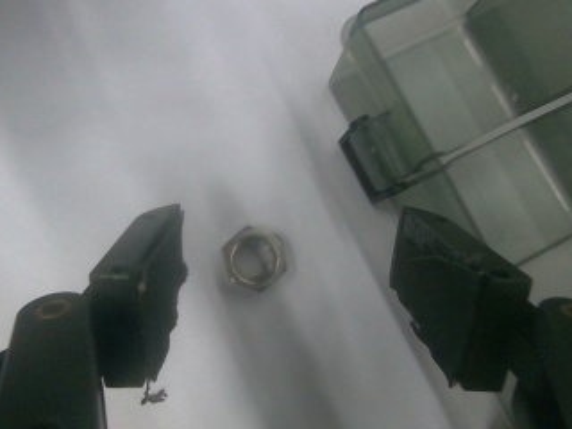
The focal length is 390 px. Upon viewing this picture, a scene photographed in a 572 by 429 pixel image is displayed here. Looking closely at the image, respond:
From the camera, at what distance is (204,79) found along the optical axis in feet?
0.481

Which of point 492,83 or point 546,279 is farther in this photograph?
point 492,83

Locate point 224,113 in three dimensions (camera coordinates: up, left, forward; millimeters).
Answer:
(38, 24, 146)

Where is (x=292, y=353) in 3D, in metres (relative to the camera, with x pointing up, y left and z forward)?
(-0.049, -0.002, 0.138)

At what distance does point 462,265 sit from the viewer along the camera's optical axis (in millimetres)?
72

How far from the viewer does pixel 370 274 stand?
146mm

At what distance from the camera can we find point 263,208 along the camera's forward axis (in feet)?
0.470

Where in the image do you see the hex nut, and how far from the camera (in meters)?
(254,258), 0.130 meters

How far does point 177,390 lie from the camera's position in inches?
5.16

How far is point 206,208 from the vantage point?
0.461 feet

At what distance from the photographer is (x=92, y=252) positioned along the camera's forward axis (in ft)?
0.435

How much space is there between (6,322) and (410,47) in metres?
0.182

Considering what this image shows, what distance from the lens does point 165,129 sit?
0.142 m

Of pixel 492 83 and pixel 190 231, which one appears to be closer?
pixel 190 231

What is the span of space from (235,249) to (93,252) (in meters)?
0.052

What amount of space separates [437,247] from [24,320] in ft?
0.251
